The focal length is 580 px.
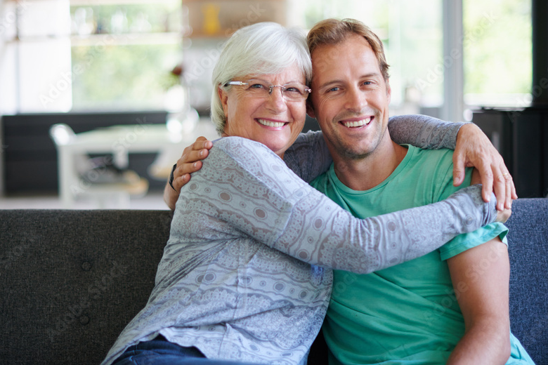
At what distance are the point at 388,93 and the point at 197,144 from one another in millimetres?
506

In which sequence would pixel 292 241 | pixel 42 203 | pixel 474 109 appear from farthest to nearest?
pixel 42 203 → pixel 474 109 → pixel 292 241

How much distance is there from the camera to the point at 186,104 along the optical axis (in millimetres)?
6974

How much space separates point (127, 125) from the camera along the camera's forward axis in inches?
285

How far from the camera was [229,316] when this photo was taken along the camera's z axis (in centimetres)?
119

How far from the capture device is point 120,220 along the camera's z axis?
1.60 meters

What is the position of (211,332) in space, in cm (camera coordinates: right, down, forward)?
(-13, 31, 119)

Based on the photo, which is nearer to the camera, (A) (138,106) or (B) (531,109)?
(B) (531,109)

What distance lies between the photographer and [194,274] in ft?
4.00

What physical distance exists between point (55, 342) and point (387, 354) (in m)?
0.86

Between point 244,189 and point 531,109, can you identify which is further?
point 531,109

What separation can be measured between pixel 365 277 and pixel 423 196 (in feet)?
0.76

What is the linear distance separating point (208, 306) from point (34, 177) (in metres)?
6.67

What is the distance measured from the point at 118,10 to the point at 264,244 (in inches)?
278

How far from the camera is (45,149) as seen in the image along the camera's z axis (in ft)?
23.7

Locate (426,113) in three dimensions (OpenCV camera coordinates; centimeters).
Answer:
(163, -74, 630)

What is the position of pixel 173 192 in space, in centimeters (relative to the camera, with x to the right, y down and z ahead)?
(-25, 3, 143)

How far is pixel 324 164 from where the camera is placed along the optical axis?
1554 mm

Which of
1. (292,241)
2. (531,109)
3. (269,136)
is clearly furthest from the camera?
(531,109)

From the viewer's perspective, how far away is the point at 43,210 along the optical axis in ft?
5.40

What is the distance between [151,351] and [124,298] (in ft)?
1.46

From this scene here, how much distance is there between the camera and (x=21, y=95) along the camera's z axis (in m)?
7.70

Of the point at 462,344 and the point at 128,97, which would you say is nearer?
the point at 462,344
